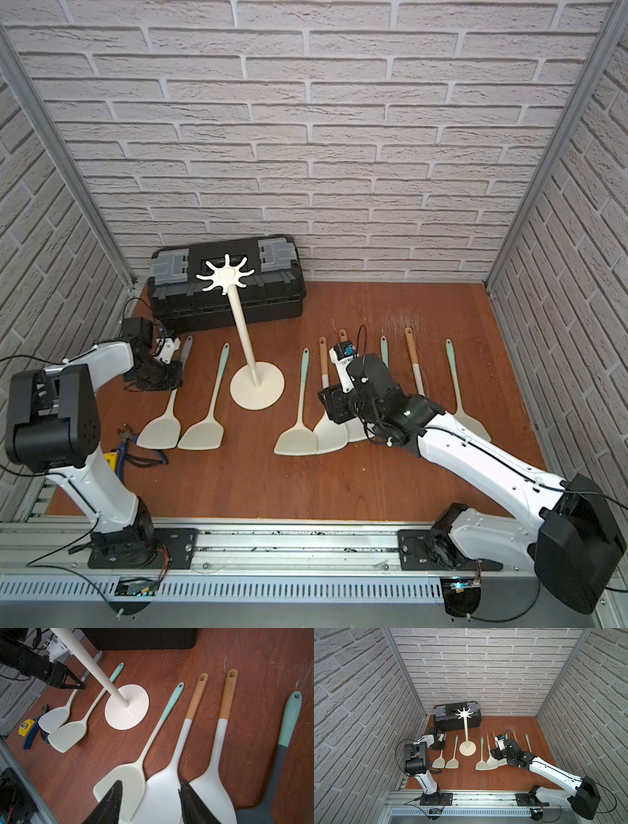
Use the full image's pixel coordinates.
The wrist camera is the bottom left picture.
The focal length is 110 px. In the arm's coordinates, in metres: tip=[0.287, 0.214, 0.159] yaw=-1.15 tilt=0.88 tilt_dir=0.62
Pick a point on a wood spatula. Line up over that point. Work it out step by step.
Wood spatula: pixel (161, 789)
Going straight down, the gripper lands at: (168, 778)
Gap right in the picture ≈ -0.014 m
Gap up in the picture ≈ -0.018 m
Picture right, in the arm's axes = (cos(yaw), sin(yaw)) = (cos(-1.15), sin(-1.15)) = (0.408, -0.913)
Picture up, in the arm's axes = (-sin(yaw), cos(yaw)) = (0.913, 0.408)
Move = gap right × picture right + gap up × picture up = -0.014 × (0.408, -0.913) + (-0.018) × (0.913, 0.408) = (-0.022, 0.005) m
Goal = tip + move = (0.287, 0.214) + (-0.022, 0.005) = (0.265, 0.219) m
Length of the move = √((-0.022)² + 0.005²) = 0.023 m
Lined up before moving (within 0.02 m)? 0.023 ≥ 0.02, so no
